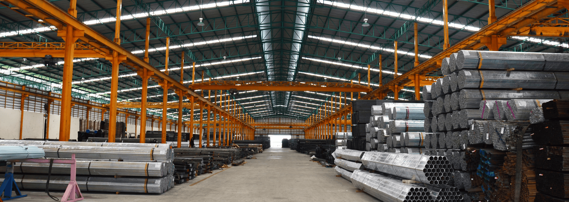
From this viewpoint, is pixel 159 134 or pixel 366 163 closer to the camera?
pixel 366 163

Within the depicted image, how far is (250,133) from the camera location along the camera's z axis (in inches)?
2562

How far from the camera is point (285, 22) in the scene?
23.3 metres

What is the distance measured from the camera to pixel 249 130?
64875 millimetres

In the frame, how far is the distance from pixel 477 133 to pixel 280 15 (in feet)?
59.1

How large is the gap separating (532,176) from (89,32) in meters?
11.2

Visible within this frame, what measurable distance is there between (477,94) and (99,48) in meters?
11.3

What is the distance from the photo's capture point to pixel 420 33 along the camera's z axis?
816 inches

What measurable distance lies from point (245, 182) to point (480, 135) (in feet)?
22.4

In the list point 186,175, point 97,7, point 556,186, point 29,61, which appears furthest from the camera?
point 29,61

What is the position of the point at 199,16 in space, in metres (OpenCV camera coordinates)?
(-4.99, -4.97, 20.22)

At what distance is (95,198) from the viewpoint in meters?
7.27

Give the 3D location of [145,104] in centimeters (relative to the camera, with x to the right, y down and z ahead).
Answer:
(-594, 13, 1466)

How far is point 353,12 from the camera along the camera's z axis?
19.8 metres

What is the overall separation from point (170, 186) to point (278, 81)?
677 inches

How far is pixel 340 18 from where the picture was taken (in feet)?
69.4

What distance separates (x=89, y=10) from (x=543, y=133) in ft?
62.3

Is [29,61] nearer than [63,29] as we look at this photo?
No

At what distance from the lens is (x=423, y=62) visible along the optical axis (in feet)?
46.6

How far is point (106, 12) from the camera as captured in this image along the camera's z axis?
57.9 ft

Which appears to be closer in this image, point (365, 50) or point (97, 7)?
point (97, 7)

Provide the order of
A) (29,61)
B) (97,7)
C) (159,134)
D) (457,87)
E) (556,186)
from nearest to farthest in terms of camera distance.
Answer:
(556,186) < (457,87) < (97,7) < (29,61) < (159,134)

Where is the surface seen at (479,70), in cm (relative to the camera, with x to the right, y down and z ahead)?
(377, -59, 664)
